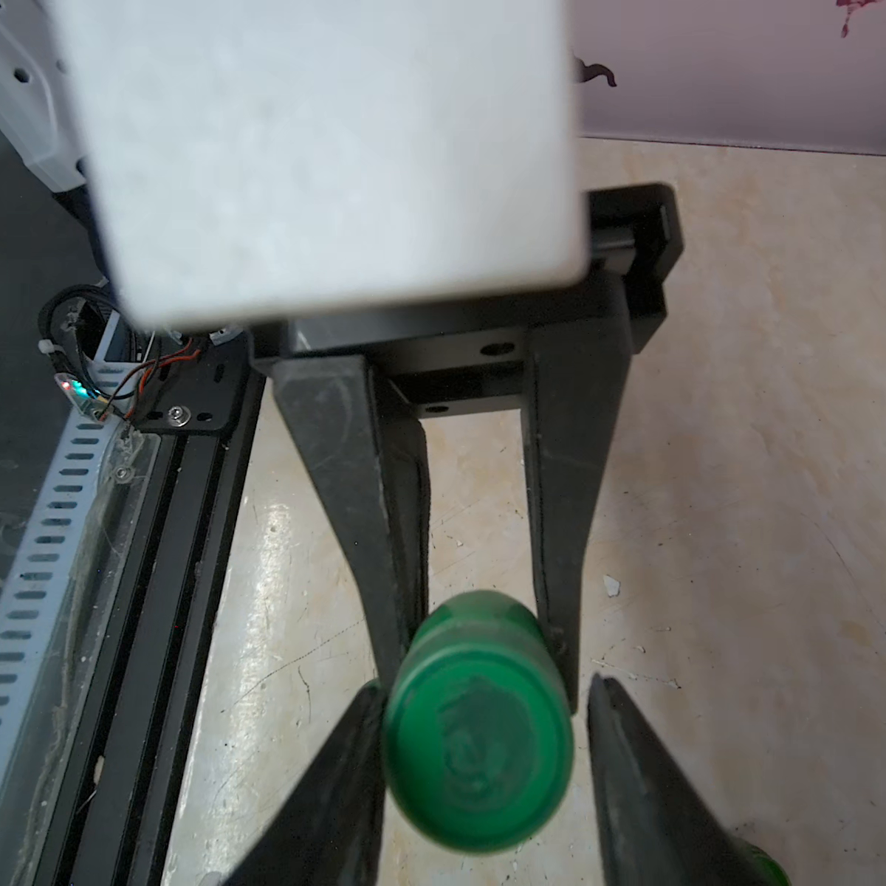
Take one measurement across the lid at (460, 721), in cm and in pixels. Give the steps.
Actual size ≈ 3.2 cm
Endpoints: (383, 721), (571, 721)
Size in pixels = 571 − 383 = 188 px
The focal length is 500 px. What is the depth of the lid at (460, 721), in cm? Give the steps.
Distance from the camera = focal length × actual size / size in pixels = 500 × 3.2 / 188 = 8.5 cm
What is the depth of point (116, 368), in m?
0.382
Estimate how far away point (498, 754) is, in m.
0.082
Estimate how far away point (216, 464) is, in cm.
36.4
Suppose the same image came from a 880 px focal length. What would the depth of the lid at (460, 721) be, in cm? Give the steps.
Distance from the camera = focal length × actual size / size in pixels = 880 × 3.2 / 188 = 15.0 cm
